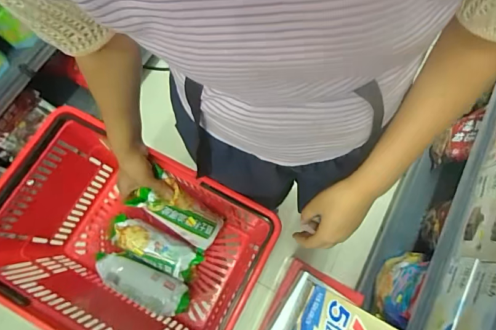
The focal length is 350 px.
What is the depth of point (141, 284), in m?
0.706
